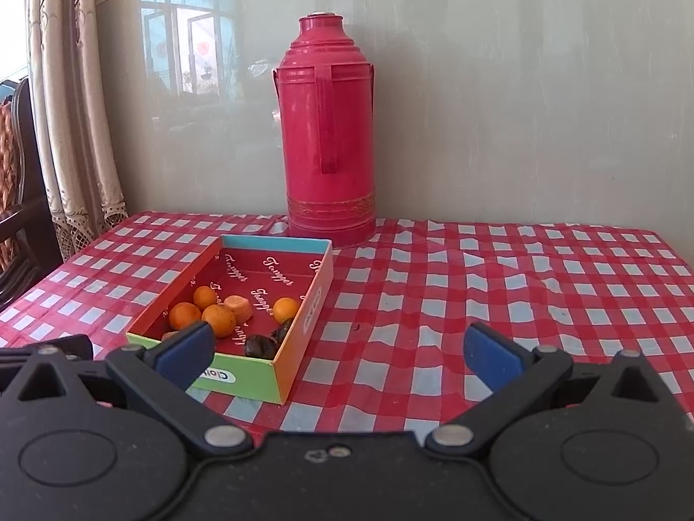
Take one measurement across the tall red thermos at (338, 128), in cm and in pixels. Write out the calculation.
Physical span ≈ 14.1 cm
Opposite edges: (280, 128), (373, 128)
Apparent span = 373 − 280 = 93 px
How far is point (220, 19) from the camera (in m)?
0.642
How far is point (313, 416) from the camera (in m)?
0.314
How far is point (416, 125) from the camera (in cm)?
65.2
